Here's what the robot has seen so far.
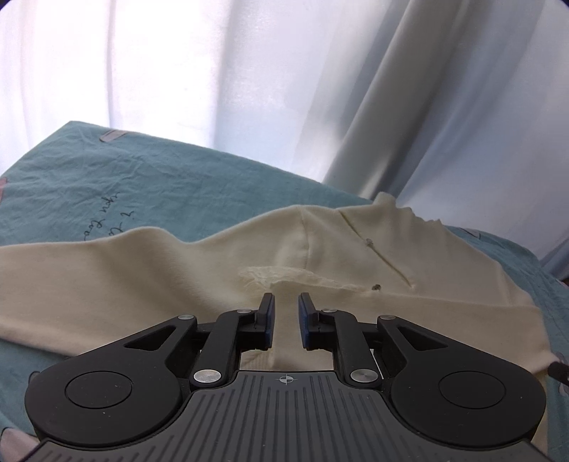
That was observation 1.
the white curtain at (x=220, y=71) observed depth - 301 millimetres
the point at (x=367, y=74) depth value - 292 millimetres
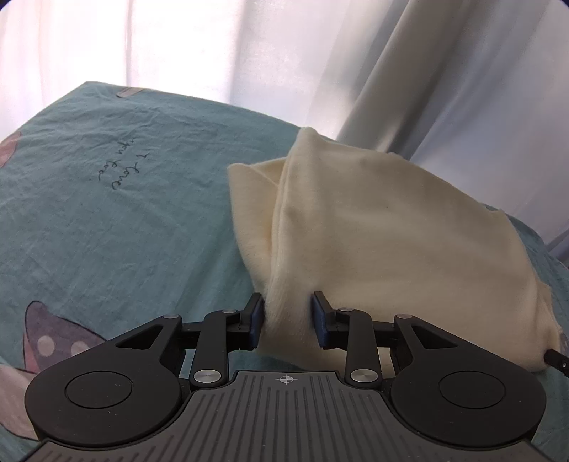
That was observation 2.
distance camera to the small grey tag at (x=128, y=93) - 325 millimetres
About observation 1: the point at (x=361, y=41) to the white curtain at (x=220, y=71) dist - 187 millimetres
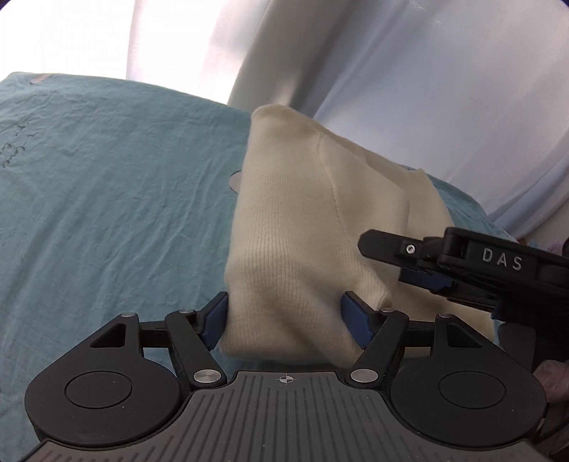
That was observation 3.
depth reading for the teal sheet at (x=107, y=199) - 179 millimetres
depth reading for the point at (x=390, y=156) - 479 millimetres
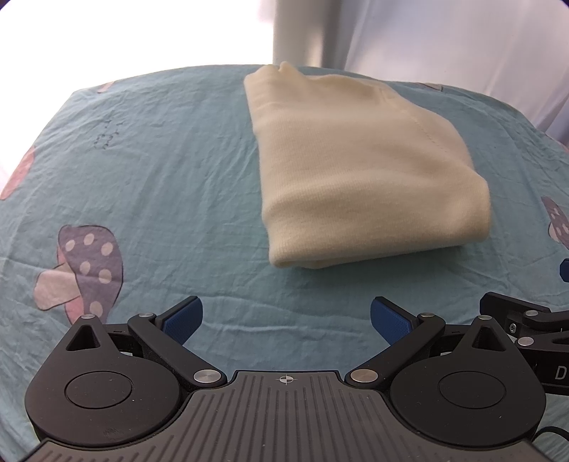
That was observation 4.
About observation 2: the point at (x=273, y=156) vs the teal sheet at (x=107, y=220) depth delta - 102 millimetres
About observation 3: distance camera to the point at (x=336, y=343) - 123 millimetres
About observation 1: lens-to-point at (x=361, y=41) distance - 257 millimetres
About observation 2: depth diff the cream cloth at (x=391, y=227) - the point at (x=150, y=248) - 39 millimetres
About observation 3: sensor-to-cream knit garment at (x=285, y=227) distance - 152 millimetres
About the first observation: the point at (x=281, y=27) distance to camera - 250 millimetres
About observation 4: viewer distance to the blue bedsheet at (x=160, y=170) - 267 millimetres
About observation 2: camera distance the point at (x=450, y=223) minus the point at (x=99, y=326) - 133 millimetres
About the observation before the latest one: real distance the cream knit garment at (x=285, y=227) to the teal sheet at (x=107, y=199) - 148 millimetres
